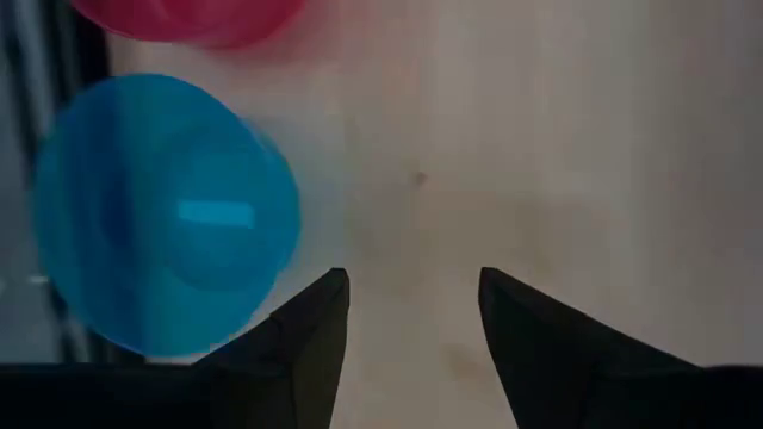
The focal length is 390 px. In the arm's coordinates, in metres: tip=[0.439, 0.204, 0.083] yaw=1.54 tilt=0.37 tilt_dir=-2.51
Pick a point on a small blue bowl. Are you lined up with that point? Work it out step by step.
Small blue bowl: pixel (168, 198)
Spot straight below the gripper: (442, 252)
Gap right in the picture ≈ -0.136 m
Gap up in the picture ≈ 0.025 m
Picture right, in the arm's axes = (cos(yaw), sin(yaw)) = (cos(1.54), sin(1.54)) = (0.031, 1.000)
Picture up, in the arm's axes = (-sin(yaw), cos(yaw)) = (-1.000, 0.031)
Move = gap right · picture right + gap up · picture up = -0.136 · (0.031, 1.000) + 0.025 · (-1.000, 0.031) = (-0.029, -0.135) m
Goal = tip + move = (0.439, 0.204) + (-0.029, -0.135) = (0.410, 0.069) m
Length of the move = √((-0.029)² + (-0.135)²) = 0.138 m
Lined up (within 0.02 m)? 0.138 ≥ 0.02, so no
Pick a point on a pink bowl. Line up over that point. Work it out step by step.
Pink bowl: pixel (218, 24)
Spot straight below the gripper: (442, 252)
Gap right in the picture ≈ -0.102 m
Gap up in the picture ≈ 0.105 m
Picture right, in the arm's axes = (cos(yaw), sin(yaw)) = (cos(1.54), sin(1.54)) = (0.031, 1.000)
Picture up, in the arm's axes = (-sin(yaw), cos(yaw)) = (-1.000, 0.031)
Move = gap right · picture right + gap up · picture up = -0.102 · (0.031, 1.000) + 0.105 · (-1.000, 0.031) = (-0.108, -0.099) m
Goal = tip + move = (0.439, 0.204) + (-0.108, -0.099) = (0.331, 0.105) m
Length of the move = √((-0.108)² + (-0.099)²) = 0.147 m
Already lined up (within 0.02 m)? 0.147 ≥ 0.02, so no
